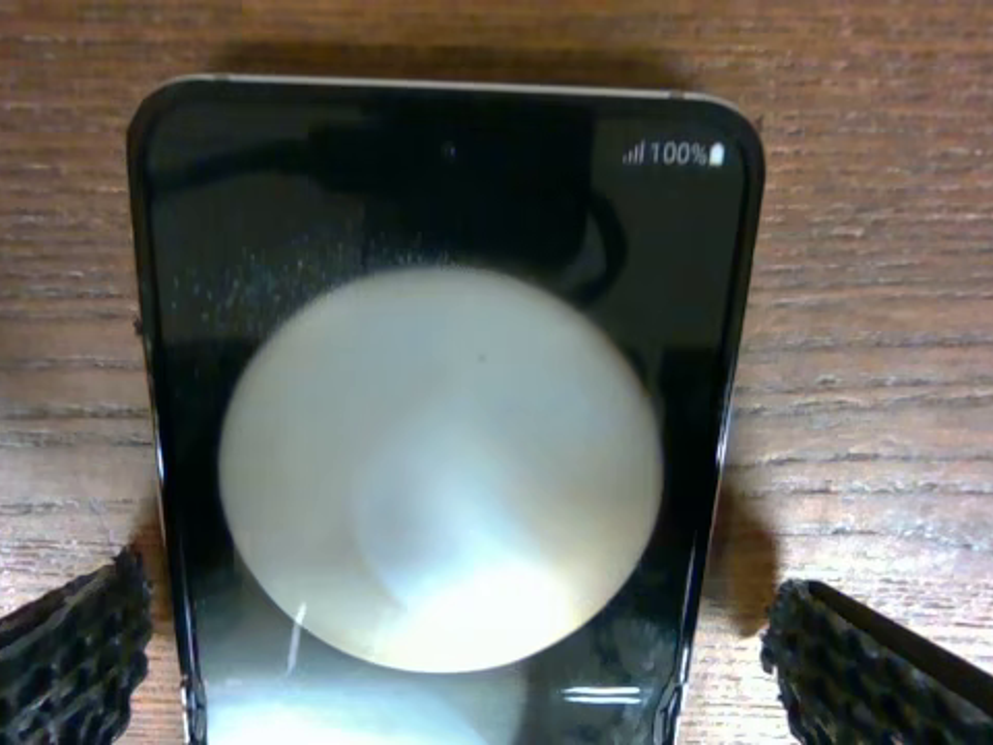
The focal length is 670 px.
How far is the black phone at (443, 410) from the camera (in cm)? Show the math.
True size ~ 7.1 cm
Opposite edges: (154, 410), (727, 410)
Size in pixels = 727 - 154 = 573 px
Distance from the camera = focal length * true size / size in pixels = 670 * 7.1 / 573 = 8.3 cm
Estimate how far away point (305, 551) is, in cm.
8.7
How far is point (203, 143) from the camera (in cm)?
7.4
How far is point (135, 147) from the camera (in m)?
0.07
